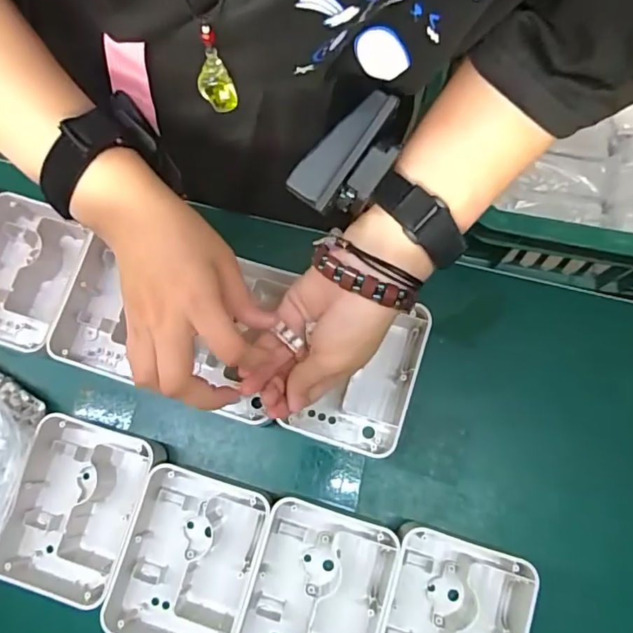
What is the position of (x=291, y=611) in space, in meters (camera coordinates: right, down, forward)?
(-0.019, 0.229, 0.382)

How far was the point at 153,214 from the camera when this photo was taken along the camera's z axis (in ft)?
0.94

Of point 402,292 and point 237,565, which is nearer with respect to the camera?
point 402,292

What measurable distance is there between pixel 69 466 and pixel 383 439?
0.867 ft

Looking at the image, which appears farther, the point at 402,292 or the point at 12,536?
the point at 12,536

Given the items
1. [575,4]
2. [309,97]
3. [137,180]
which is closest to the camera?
[575,4]

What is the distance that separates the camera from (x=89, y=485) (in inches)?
16.10

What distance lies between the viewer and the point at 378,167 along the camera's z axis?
28.3cm

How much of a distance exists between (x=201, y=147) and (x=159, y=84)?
0.05 metres

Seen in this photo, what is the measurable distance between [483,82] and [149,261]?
206 millimetres

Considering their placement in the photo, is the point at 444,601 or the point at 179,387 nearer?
the point at 179,387

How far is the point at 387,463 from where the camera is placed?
1.386 feet

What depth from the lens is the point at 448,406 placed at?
434 mm

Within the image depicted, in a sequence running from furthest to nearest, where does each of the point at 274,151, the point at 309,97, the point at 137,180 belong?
the point at 274,151, the point at 309,97, the point at 137,180

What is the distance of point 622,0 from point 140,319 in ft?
0.89

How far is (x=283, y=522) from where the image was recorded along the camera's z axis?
39.7 cm

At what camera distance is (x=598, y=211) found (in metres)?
0.53

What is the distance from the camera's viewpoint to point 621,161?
0.54 metres

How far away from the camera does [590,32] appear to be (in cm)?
24.9

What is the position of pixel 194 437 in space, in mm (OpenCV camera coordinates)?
(-104, 104, 429)

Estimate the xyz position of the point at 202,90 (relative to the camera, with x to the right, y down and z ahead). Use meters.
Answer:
(-0.057, -0.111, 0.260)

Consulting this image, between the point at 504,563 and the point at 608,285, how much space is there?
0.27 meters

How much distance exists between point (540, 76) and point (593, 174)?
1.035 ft
